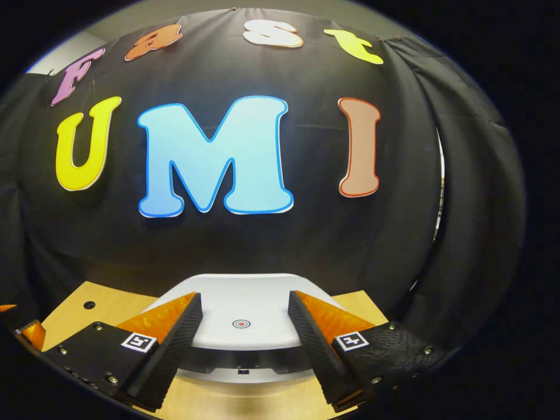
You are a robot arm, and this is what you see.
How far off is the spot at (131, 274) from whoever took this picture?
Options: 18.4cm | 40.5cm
40.5cm
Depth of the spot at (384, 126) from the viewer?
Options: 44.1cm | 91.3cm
44.1cm
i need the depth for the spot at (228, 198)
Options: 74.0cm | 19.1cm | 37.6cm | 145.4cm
37.6cm
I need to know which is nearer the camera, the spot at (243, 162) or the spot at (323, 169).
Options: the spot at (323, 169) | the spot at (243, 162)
the spot at (243, 162)
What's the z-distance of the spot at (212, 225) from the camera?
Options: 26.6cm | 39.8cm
39.8cm
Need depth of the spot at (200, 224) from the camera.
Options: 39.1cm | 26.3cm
39.1cm
